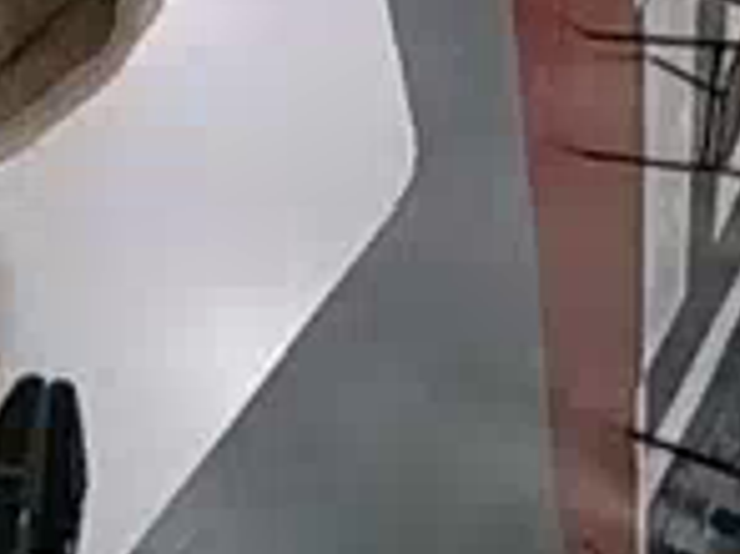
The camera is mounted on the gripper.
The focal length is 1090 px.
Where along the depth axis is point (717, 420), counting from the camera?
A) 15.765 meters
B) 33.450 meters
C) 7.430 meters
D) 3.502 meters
C
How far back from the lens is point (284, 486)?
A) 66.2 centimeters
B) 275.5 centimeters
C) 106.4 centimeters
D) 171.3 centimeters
B
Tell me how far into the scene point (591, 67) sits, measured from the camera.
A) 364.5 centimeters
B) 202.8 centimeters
A
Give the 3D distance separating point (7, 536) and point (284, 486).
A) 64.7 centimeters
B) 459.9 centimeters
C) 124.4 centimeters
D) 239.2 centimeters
D
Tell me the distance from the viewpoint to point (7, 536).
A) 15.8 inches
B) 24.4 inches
A
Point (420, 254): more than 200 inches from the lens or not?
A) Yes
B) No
B
